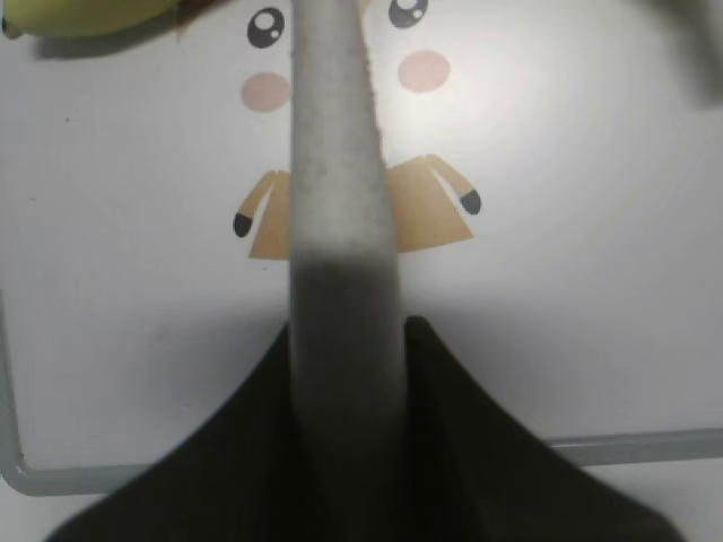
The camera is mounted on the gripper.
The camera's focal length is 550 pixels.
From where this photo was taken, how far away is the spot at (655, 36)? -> 13.6cm.
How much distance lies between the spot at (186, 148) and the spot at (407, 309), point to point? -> 7.5cm.
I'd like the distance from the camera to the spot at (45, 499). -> 17.3cm.
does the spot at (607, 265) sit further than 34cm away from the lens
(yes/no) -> No.
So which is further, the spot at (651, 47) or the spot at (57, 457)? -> The spot at (57, 457).
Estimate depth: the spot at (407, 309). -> 14.9cm.
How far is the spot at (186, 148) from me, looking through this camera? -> 15.3cm.
